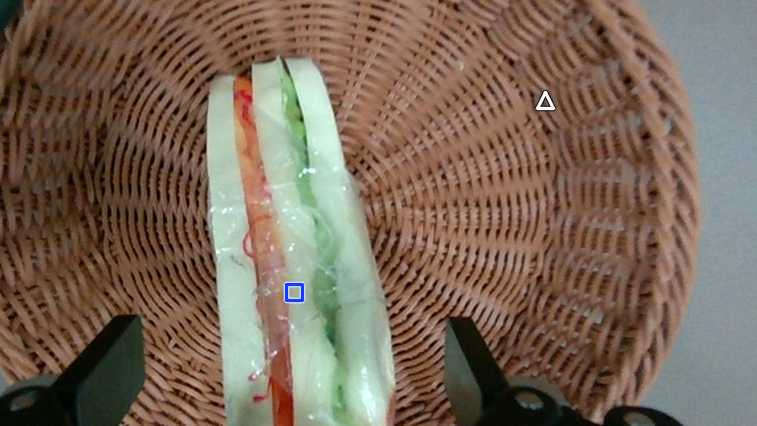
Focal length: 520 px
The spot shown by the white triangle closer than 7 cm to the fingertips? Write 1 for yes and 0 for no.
0
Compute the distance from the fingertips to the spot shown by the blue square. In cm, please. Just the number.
1.3
